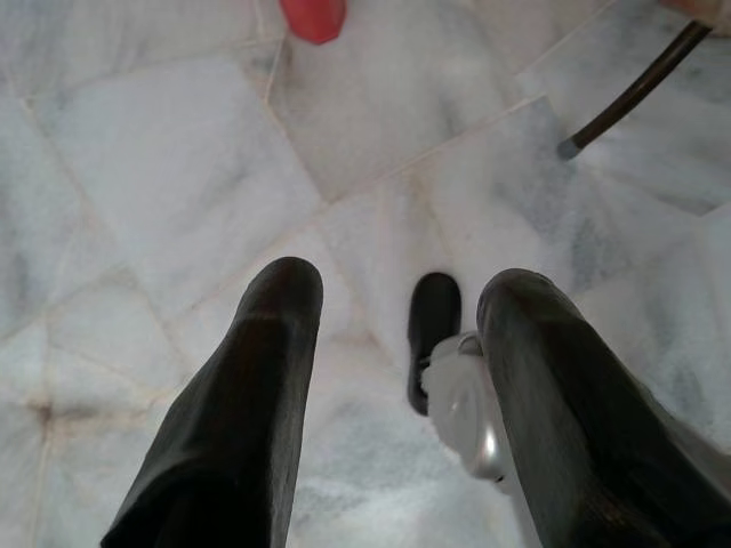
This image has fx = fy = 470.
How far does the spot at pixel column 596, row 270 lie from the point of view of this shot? Measured from the camera, the spot at pixel column 596, row 270 is 66.4 cm away.
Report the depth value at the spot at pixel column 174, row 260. Measured from the camera, the spot at pixel column 174, row 260 is 68.1 cm away.
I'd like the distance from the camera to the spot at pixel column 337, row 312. Relative to the camera, the spot at pixel column 337, row 312 sits at a depth of 67.5 cm.
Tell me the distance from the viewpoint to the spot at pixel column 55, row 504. Along the camera's viewing axis, the spot at pixel column 55, row 504 is 70.1 cm out.
